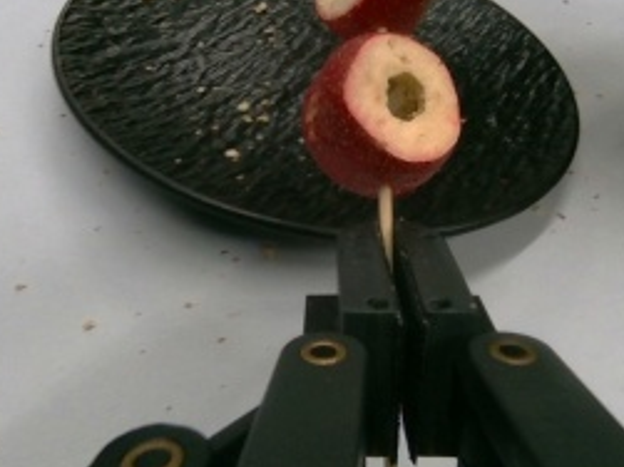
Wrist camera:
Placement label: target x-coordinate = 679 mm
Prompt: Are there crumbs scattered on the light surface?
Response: Yes, there are.

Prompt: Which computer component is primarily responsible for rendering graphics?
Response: The graphics processing unit (GPU)

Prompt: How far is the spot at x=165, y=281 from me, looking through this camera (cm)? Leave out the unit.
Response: 16.2

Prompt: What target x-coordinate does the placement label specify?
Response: The placement label specifies a target x-coordinate of 679 mm.

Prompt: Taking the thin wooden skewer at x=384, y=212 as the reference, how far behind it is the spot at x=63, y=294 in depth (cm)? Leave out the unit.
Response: 5.6

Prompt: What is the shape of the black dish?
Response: Round, with a curved rim

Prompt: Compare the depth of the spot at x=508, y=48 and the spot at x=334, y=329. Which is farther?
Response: spot at x=508, y=48

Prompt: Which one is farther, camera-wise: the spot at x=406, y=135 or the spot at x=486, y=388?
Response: spot at x=406, y=135

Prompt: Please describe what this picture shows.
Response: A dark robotic gripper holds a thin stick bearing red-skinned, pale-fleshed pieces of food above a black textured dish on a light surface scattered with crumbs.

